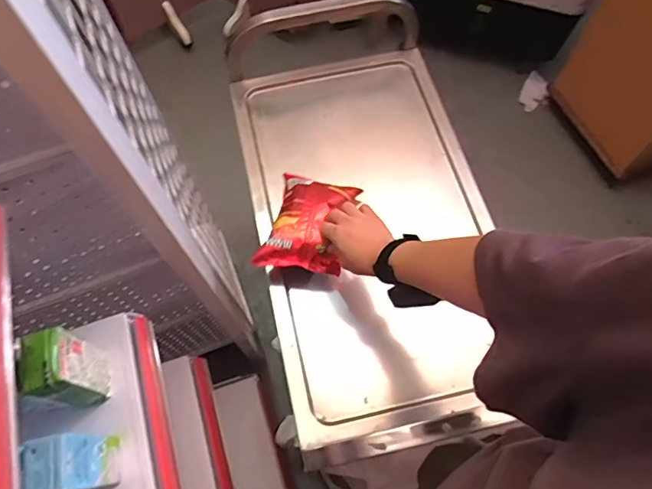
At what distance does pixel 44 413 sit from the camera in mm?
523

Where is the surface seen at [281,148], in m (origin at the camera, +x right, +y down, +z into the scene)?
(-0.086, -0.188, 0.921)

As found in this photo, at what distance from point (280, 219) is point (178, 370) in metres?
0.350

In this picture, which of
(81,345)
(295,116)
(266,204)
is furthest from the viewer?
(295,116)

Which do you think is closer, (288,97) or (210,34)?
(288,97)

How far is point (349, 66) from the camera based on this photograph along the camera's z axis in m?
1.005

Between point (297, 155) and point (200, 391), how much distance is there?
0.471 m

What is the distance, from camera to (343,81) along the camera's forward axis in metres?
0.970

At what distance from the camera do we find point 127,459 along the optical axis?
0.531m

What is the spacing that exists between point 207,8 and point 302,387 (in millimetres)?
1641

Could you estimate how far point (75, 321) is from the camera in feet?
2.586

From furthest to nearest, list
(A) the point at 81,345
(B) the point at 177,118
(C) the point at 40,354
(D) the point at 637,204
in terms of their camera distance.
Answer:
(B) the point at 177,118 → (D) the point at 637,204 → (A) the point at 81,345 → (C) the point at 40,354

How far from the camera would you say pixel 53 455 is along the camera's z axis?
1.394 ft

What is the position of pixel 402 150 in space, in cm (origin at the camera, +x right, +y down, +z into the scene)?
(14.5, -17.8, 90.5)

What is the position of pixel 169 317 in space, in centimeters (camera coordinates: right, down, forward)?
(-31.5, 14.6, 95.9)

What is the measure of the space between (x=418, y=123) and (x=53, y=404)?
0.744 metres

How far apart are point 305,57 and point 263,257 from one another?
4.434 ft

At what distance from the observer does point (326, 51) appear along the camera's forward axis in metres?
1.787

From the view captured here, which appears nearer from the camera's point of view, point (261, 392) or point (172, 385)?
point (172, 385)

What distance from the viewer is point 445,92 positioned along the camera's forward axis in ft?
6.046

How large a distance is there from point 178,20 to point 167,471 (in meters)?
1.689

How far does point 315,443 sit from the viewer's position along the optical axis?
0.683 metres

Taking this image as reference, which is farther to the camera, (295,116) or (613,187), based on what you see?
(613,187)
